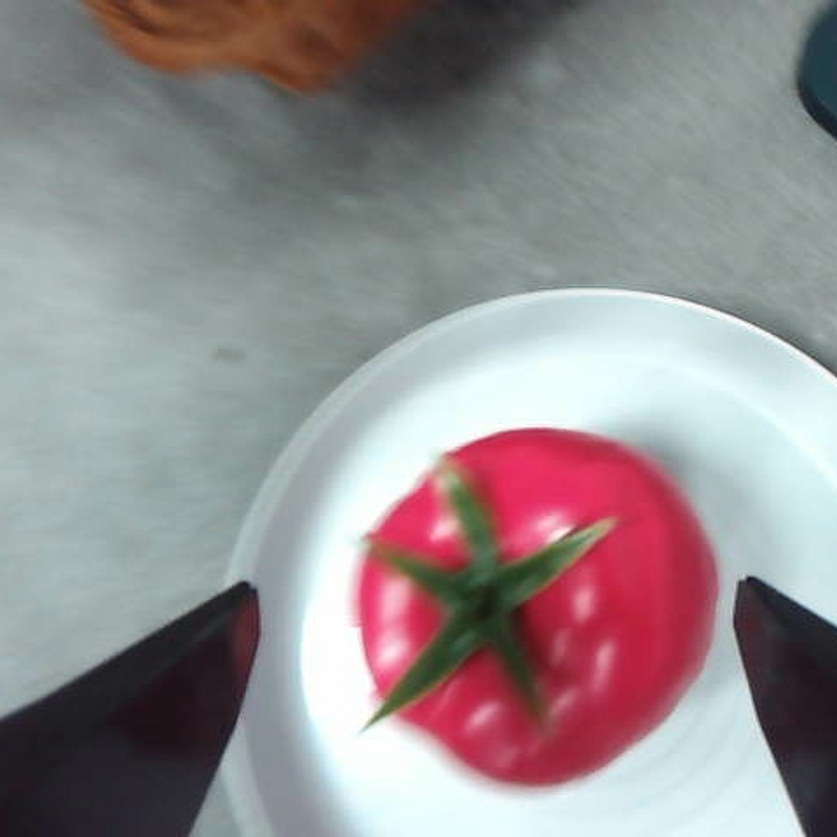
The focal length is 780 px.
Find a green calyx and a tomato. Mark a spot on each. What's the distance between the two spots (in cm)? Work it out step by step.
Green calyx: pixel (480, 593), depth: about 15.2 cm
Tomato: pixel (539, 679), depth: about 15.0 cm
Gap across the image: about 1.9 cm
Depth gap = 15.2 - 15.0 = 0.2 cm
Total distance = sqrt(gap across the image^2 + depth gap^2) = sqrt(1.9^2 + 0.2^2) = 1.9 cm
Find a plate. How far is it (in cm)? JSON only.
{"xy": [815, 504], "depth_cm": 20.5}
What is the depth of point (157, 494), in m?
0.248
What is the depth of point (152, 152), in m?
0.281
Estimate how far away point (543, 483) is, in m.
0.158
